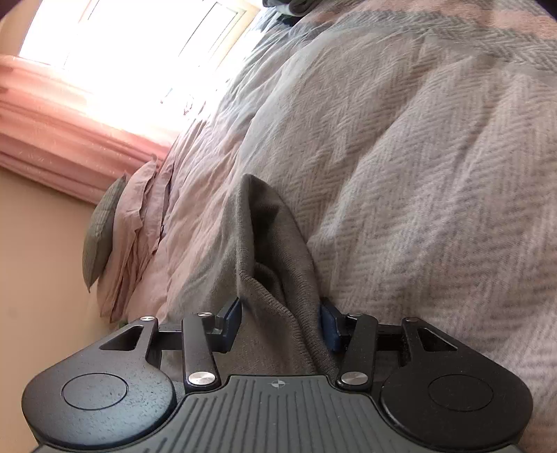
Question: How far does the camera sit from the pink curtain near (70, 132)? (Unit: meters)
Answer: 1.355

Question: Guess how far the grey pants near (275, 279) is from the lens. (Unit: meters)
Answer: 0.146

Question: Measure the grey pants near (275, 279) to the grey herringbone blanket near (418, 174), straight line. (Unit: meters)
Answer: 0.095

